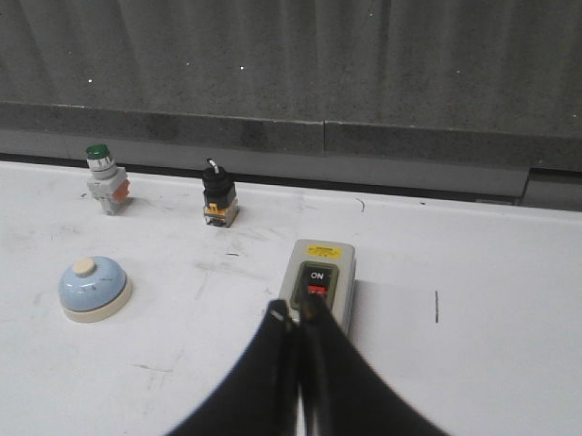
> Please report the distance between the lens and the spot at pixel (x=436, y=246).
482 mm
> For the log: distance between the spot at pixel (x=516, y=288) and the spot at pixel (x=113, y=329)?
366 mm
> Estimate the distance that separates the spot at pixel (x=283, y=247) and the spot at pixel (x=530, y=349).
241 mm
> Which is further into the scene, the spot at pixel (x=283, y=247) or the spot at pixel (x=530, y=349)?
the spot at pixel (x=283, y=247)
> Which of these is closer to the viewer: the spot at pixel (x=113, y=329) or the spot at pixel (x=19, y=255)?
the spot at pixel (x=113, y=329)
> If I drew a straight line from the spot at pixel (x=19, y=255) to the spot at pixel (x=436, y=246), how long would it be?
441 mm
